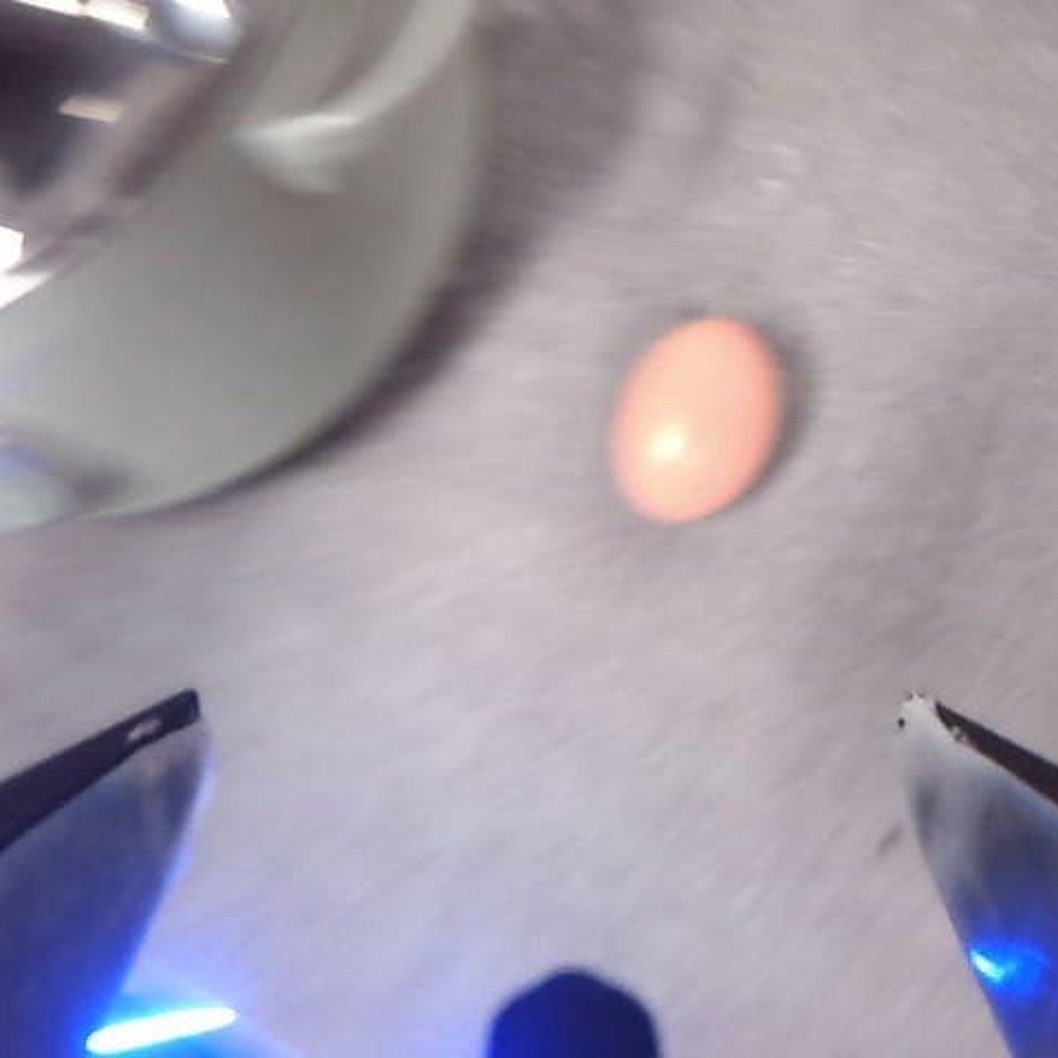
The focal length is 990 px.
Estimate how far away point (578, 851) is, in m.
0.288
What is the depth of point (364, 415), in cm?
33.8
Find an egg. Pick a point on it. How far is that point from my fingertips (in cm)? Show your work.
Where the fingertips would meet: pixel (556, 717), depth: about 13.4 cm
Egg: pixel (695, 435), depth: about 27.4 cm
Forward = object depth - fingertip depth = 27.4 - 13.4 = 14.0 cm
Right of the fingertips: about 3.8 cm
Down from the fingertips: about -5.1 cm
Straight-line distance = sqrt(forward^2 + right^2 + down^2) = sqrt(14.0^2 + 3.8^2 + (-5.1)^2) = 15.4 cm
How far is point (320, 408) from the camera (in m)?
0.301
